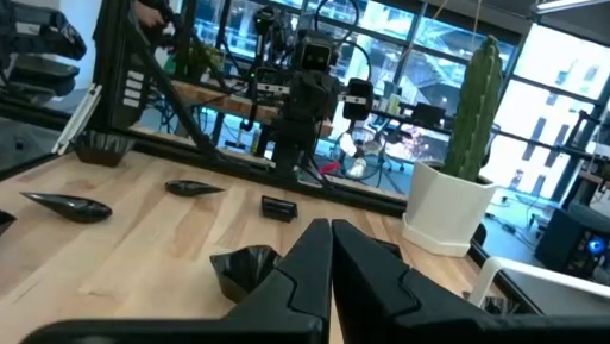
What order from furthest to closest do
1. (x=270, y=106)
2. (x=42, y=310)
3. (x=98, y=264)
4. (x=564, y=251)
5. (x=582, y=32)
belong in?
(x=582, y=32) → (x=564, y=251) → (x=270, y=106) → (x=98, y=264) → (x=42, y=310)

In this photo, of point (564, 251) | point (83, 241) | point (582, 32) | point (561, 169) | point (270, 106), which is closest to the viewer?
point (83, 241)

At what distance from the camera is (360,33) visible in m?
4.228

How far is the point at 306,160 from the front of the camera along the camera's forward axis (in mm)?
792

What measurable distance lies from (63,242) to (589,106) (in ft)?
17.025

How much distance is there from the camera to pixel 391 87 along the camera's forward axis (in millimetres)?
4317

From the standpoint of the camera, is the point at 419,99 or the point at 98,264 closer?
the point at 98,264

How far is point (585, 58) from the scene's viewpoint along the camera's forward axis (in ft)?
13.692

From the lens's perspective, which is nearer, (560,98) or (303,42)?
(303,42)

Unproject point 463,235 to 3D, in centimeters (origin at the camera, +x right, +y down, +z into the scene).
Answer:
(27.2, 10.9, 66.7)

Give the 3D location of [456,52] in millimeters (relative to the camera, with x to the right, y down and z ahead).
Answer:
(1646, -1295, 4228)

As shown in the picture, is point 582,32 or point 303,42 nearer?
point 303,42

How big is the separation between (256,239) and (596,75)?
5016mm

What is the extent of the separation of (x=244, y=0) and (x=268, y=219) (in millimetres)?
3888

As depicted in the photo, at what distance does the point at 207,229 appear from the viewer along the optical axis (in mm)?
529

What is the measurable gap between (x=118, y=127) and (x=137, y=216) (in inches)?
13.14

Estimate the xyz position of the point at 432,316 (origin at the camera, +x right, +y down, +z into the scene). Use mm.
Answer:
(19, 21, 58)

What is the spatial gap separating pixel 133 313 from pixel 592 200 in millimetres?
4277

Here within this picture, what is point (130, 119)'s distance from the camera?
2.556 feet

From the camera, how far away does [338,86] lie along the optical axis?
0.584 m

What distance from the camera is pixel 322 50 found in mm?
599

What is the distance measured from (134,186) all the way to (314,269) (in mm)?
583

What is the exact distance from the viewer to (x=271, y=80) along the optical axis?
1.960ft
